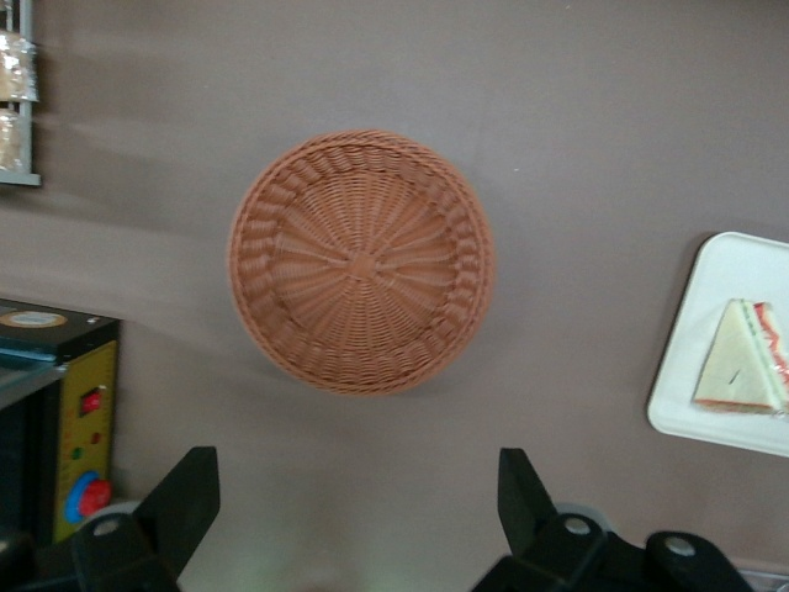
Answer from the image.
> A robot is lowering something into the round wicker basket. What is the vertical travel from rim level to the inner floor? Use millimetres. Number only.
44
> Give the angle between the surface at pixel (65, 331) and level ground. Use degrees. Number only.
89
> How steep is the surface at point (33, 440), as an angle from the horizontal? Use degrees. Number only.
36
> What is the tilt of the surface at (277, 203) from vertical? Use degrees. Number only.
39
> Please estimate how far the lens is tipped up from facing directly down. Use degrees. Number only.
11
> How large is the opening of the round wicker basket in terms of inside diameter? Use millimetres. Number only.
274
